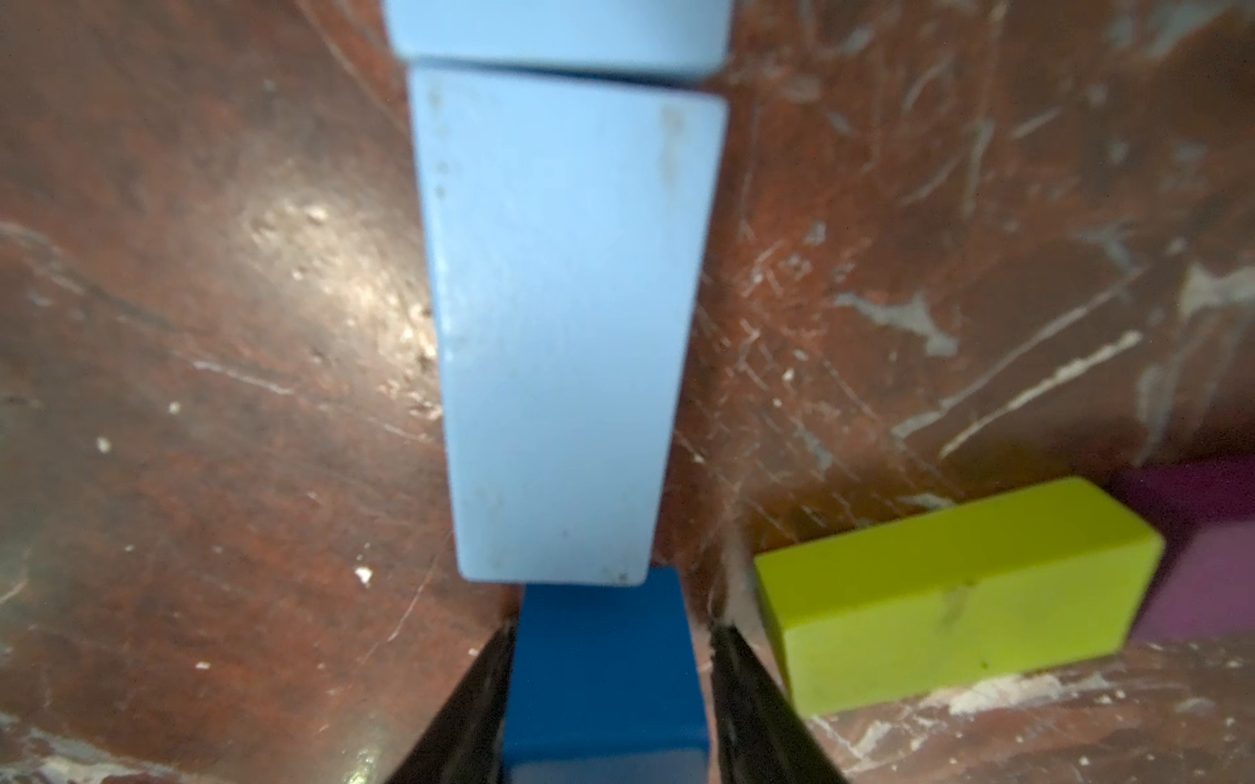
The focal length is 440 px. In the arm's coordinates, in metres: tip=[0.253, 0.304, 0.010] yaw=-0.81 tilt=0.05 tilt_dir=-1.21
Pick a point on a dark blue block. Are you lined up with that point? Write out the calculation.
Dark blue block: at (603, 677)
Going straight down, the gripper lands at: (619, 631)
Error right in the picture ~ -0.004 m
Error up in the picture ~ 0.020 m (measured in the arm's xy plane; from this camera angle, the point appears below the landing spot)
Picture right, in the arm's axes = (cos(yaw), sin(yaw)) = (cos(-0.81), sin(-0.81)) = (0.689, -0.724)
Picture up, in the arm's axes = (-sin(yaw), cos(yaw)) = (0.724, 0.689)
Move = error right * picture right + error up * picture up = -0.004 * (0.689, -0.724) + 0.020 * (0.724, 0.689) = (0.012, 0.017) m
Target = tip + move = (0.253, 0.304) + (0.012, 0.017) = (0.265, 0.321) m
Length of the move = sqrt(0.012**2 + 0.017**2) = 0.021 m
Lined up (within 0.02 m)? 0.021 >= 0.02, so no
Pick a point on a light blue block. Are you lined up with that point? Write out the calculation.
Light blue block: at (557, 325)
Going straight down, the gripper lands at: (619, 631)
Error right in the picture ~ -0.009 m
Error up in the picture ~ 0.072 m
Picture right, in the arm's axes = (cos(yaw), sin(yaw)) = (cos(-0.81), sin(-0.81)) = (0.689, -0.724)
Picture up, in the arm's axes = (-sin(yaw), cos(yaw)) = (0.724, 0.689)
Move = error right * picture right + error up * picture up = -0.009 * (0.689, -0.724) + 0.072 * (0.724, 0.689) = (0.046, 0.056) m
Target = tip + move = (0.253, 0.304) + (0.046, 0.056) = (0.299, 0.360) m
Length of the move = sqrt(0.046**2 + 0.056**2) = 0.072 m
Lined up (within 0.02 m)? 0.072 >= 0.02, so no
